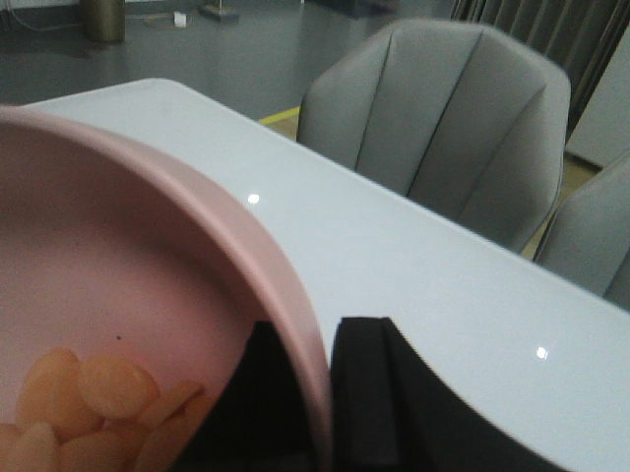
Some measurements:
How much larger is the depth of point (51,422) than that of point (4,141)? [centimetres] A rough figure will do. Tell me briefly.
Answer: The depth of point (51,422) exceeds that of point (4,141) by 3 cm.
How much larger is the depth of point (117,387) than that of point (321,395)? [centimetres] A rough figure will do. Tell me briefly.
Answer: The depth of point (117,387) exceeds that of point (321,395) by 6 cm.
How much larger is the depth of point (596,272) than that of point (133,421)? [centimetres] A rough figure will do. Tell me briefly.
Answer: The depth of point (596,272) exceeds that of point (133,421) by 64 cm.
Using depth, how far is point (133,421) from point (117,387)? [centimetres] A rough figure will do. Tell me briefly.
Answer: The distance of point (133,421) from point (117,387) is about 1 cm.
